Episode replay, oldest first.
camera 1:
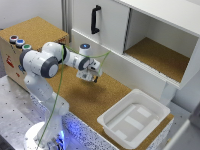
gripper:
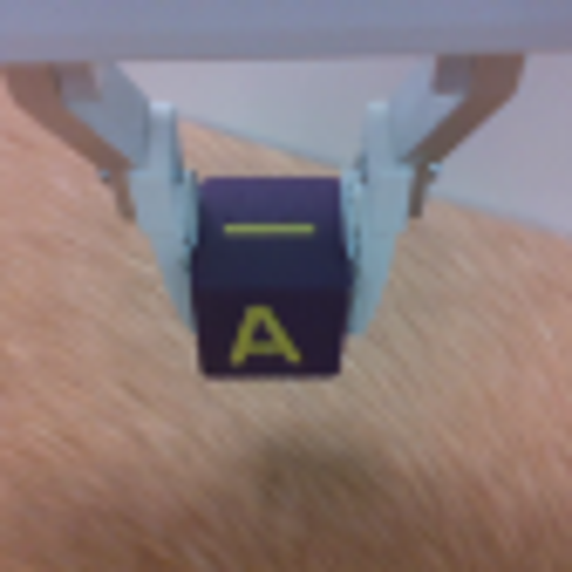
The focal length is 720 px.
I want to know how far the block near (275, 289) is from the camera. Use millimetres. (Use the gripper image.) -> 163 mm.
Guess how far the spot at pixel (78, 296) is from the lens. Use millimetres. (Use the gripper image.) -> 274 mm.
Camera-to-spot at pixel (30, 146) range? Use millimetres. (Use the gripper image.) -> 326 mm.
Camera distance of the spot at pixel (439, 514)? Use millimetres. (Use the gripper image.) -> 233 mm.
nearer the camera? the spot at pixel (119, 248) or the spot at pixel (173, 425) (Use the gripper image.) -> The spot at pixel (173, 425).
